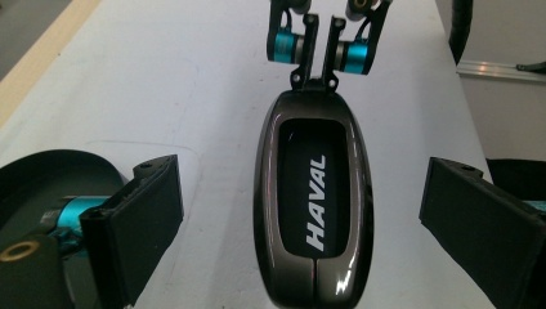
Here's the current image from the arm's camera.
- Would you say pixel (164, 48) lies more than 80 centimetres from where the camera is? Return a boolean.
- False
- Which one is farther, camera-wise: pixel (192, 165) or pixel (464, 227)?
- Pixel (192, 165).
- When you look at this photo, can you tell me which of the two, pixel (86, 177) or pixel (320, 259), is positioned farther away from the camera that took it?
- Pixel (86, 177).
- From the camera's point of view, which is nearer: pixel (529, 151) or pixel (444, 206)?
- Pixel (444, 206).
